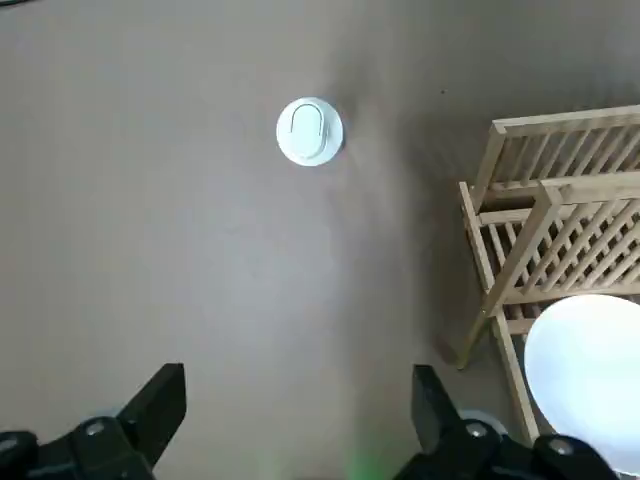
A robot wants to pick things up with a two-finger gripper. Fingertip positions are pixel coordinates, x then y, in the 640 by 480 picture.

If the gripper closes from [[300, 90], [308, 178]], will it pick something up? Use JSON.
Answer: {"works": true}

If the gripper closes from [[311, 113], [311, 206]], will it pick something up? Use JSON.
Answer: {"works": false, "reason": "finger_hits_object"}

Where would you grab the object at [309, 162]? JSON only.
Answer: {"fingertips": [[299, 89], [324, 176]]}

